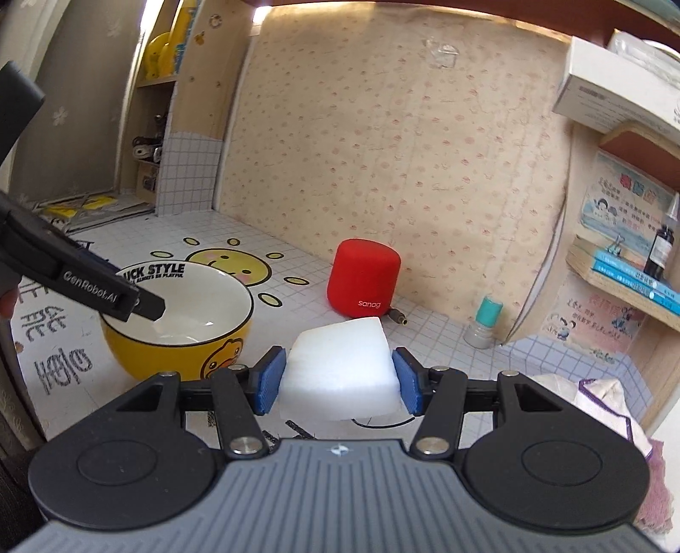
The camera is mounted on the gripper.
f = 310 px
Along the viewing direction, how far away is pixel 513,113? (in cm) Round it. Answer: 33 centimetres.
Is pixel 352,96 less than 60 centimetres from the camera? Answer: Yes.
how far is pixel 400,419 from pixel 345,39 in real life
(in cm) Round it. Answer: 53 centimetres.
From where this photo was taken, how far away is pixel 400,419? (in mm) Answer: 236 millimetres.
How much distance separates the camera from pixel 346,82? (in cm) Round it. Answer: 43 centimetres.
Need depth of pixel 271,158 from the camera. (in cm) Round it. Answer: 53 centimetres.
